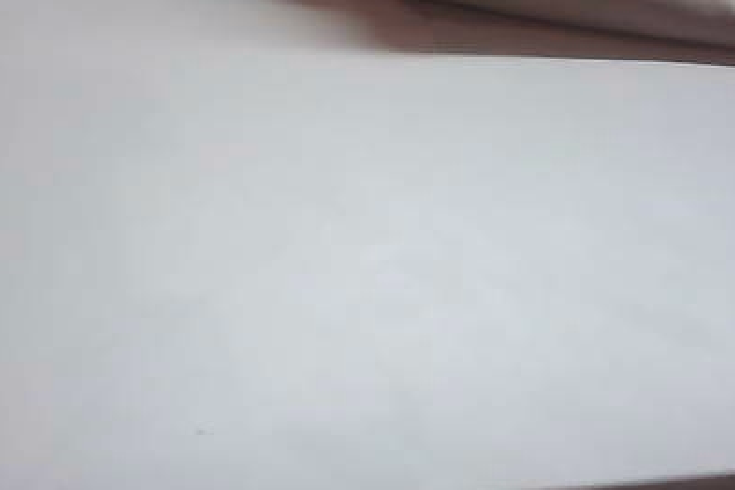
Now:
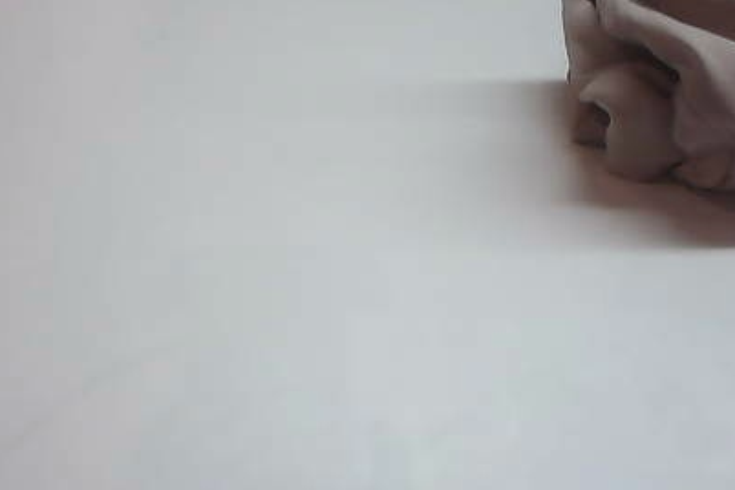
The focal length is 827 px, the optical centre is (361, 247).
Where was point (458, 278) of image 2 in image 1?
[138, 71]
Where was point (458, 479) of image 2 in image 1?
[110, 274]
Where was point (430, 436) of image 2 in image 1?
[85, 231]
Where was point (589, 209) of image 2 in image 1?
[290, 7]
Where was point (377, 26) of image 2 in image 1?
out of view
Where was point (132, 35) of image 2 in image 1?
out of view
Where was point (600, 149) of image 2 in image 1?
out of view
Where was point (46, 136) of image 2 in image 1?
out of view
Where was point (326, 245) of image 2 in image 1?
out of view
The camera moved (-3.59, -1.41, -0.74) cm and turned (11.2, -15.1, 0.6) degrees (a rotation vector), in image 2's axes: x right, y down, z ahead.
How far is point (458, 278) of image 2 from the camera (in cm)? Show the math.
In image 1: (138, 71)
Lens distortion: small
Corrected for the turn = (138, 71) rotated by (-11.2, 15.1, -0.6) degrees = (363, 240)
Shift in x = 363 − 458 = -95 px
Pixels from centre = 363 − 361 = 2 px
Depth = (focal length × move right − pixels from centre × move ahead) ÷ shift = (827 × (-3.59) − 2 × (-0.74)) ÷ (-95) = (-2968.93 − (-1.48)) ÷ (-95) = -2967.45 ÷ (-95) = 31.2 cm
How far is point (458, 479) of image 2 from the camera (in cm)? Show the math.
In image 1: (110, 274)
Lens distortion: small
Corrected for the turn = (110, 274) rotated by (-11.2, 15.1, -0.6) degrees = (334, 437)
Shift in x = 334 − 458 = -124 px
Pixels from centre = 334 − 361 = -27 px
Depth = (focal length × move right − pixels from centre × move ahead) ÷ shift = (827 × (-3.59) − (-27) × (-0.74)) ÷ (-124) = (-2968.93 − 19.98) ÷ (-124) = -2988.91 ÷ (-124) = 24.1 cm
